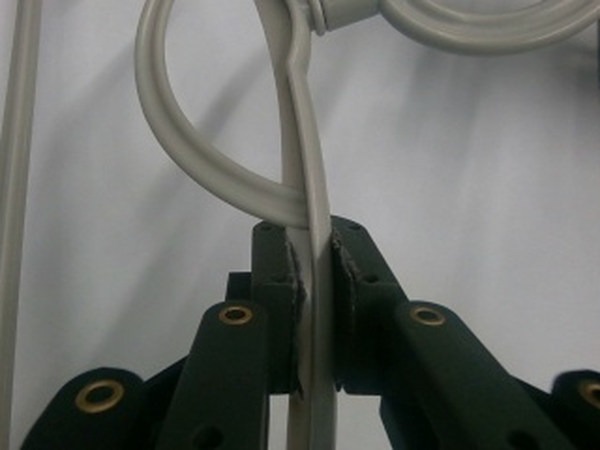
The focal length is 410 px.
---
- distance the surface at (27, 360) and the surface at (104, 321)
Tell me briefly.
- Roughly 2.5 centimeters.
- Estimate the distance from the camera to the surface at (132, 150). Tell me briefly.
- Roughly 17.0 centimeters.
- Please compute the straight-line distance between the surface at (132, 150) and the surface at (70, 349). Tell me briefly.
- That's roughly 8.4 centimeters.
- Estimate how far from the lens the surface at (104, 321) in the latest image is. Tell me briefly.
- The depth is 13.7 centimeters.
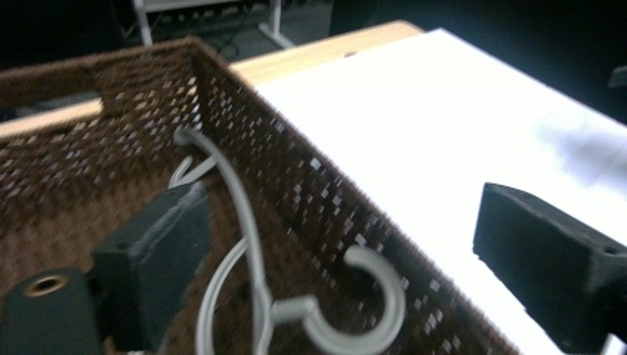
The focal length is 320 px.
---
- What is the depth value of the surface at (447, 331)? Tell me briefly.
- Its depth is about 17.8 centimeters.
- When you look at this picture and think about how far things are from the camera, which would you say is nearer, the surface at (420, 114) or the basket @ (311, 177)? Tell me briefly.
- The basket @ (311, 177) is closest.
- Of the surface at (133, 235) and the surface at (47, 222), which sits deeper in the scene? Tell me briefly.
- The surface at (47, 222) sits farther back.
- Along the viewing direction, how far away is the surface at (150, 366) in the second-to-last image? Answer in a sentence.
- The camera is 13.6 centimeters from the surface at (150, 366) in the second-to-last image.
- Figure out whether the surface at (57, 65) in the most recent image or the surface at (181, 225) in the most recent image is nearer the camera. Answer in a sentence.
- That would be the surface at (181, 225) in the most recent image.
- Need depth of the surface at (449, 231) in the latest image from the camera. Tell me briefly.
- I'd say 34.8 centimeters.
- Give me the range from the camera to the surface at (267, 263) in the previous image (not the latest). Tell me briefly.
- Roughly 8.1 centimeters.
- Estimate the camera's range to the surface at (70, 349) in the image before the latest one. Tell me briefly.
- Depth: 13.0 centimeters.
